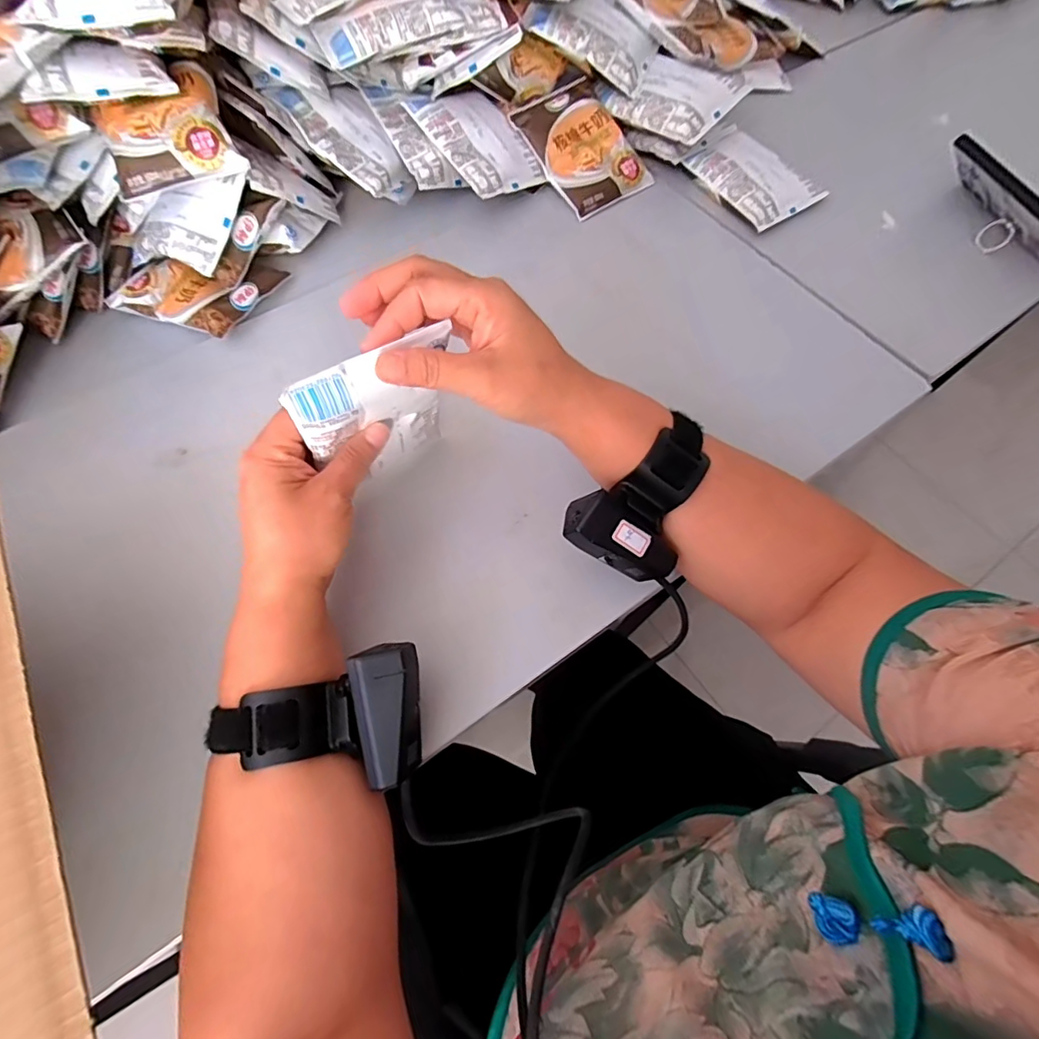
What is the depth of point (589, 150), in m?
0.515
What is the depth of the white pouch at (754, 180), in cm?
52.1
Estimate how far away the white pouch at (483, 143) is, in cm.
50.5
